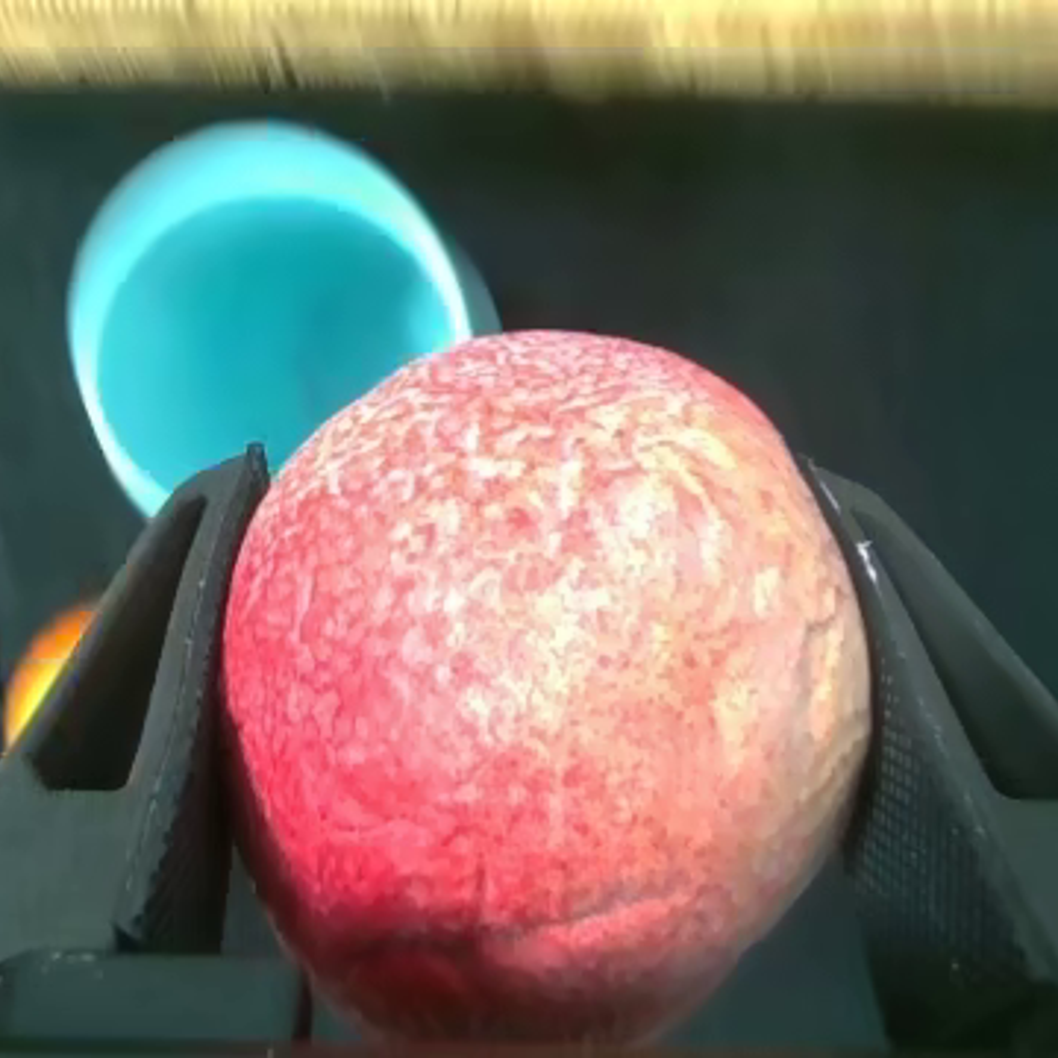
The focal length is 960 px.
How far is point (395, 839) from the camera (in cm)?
7.0
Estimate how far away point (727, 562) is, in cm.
7.5
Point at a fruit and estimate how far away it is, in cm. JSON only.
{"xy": [545, 648], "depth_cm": 7.0}
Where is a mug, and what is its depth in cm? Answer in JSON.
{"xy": [268, 280], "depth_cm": 24.0}
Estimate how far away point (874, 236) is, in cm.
24.6
